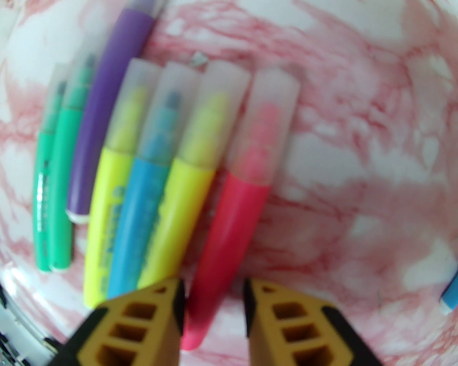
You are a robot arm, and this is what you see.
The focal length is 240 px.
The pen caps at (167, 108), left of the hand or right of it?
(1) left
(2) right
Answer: 1
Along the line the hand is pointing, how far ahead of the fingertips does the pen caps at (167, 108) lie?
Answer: 24 mm
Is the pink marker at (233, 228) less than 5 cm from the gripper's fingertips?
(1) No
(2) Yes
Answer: 2
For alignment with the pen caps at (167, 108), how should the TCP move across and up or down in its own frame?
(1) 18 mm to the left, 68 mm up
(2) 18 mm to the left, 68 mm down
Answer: 1
